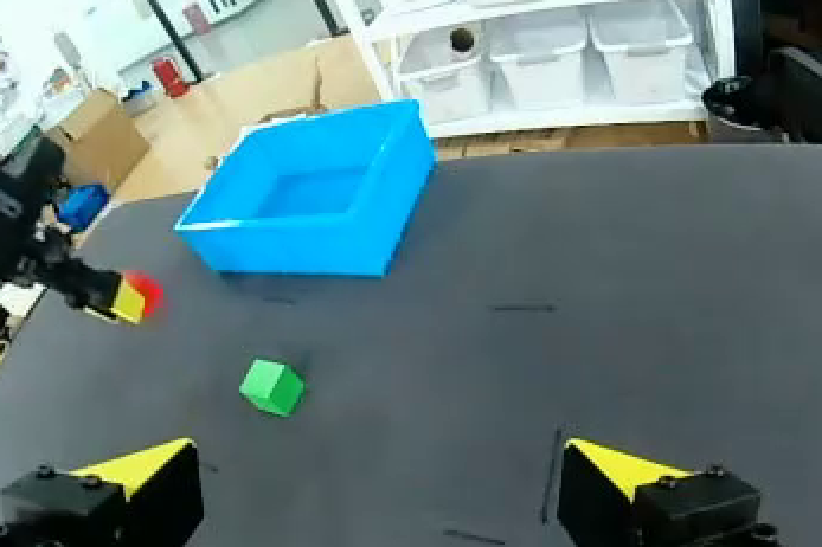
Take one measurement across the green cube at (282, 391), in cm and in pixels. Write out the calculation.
Real span ≈ 4.5 cm
Edge pixels: (248, 374), (303, 402)
Span in the image = sqrt((303 - 248)^2 + (402 - 374)^2) = 62 px
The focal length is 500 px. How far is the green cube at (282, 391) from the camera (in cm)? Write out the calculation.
Distance = focal length * real span / span in the image = 500 * 4.5 / 62 = 36.3 cm
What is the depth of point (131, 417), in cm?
41.7
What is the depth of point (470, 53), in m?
1.44
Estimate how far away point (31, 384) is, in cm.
53.0
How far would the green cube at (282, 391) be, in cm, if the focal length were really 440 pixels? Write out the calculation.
Distance = focal length * real span / span in the image = 440 * 4.5 / 62 = 31.9 cm
